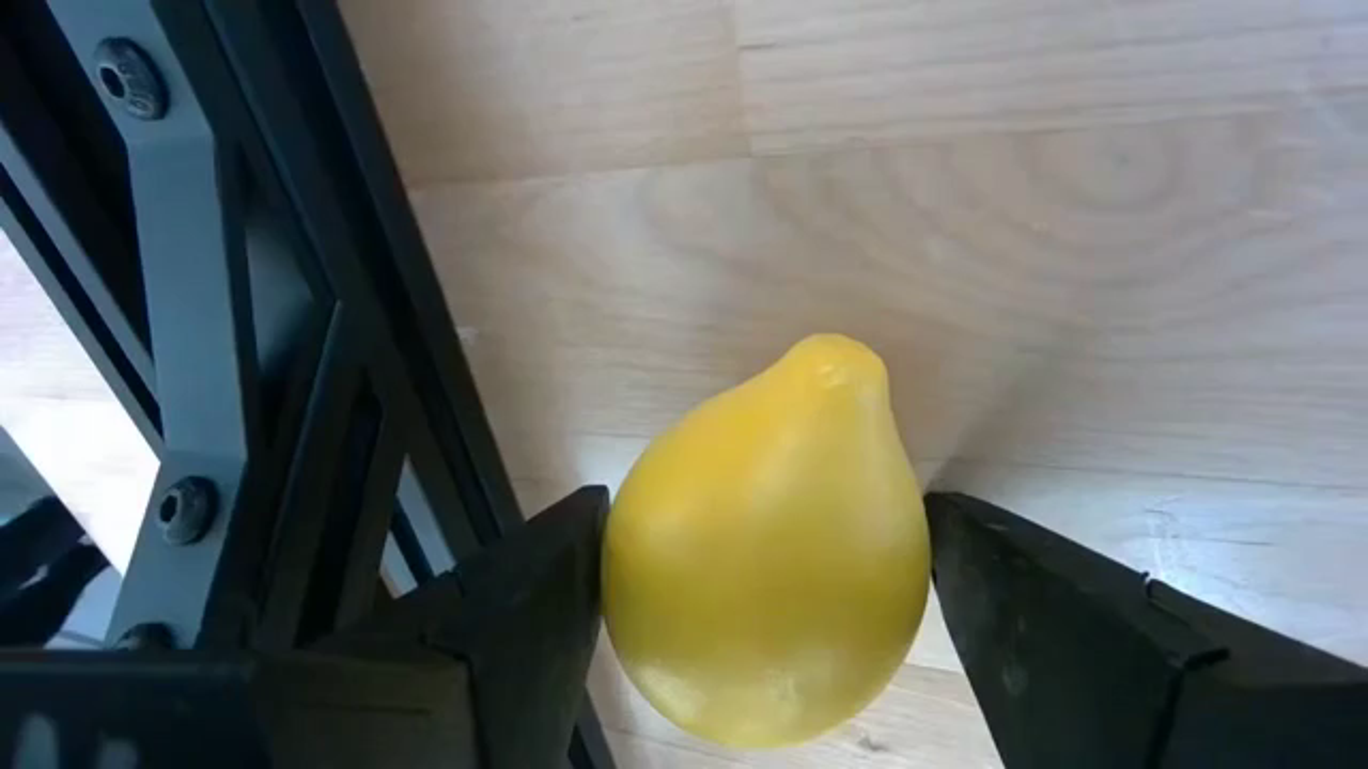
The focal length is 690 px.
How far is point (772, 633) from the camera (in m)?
0.089
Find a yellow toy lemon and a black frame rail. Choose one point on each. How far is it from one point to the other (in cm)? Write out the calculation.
Yellow toy lemon: pixel (766, 543), depth ≈ 8.7 cm
Black frame rail: pixel (206, 216), depth ≈ 8.9 cm
Offset in the image plane ≈ 8.4 cm
Depth offset = 8.9 - 8.7 = 0.2 cm
Straight-line distance = √(offset in the image plane² + depth offset²) = √(8.4² + 0.2²) = 8.4 cm
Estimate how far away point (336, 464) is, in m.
0.104
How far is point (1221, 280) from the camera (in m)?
0.076
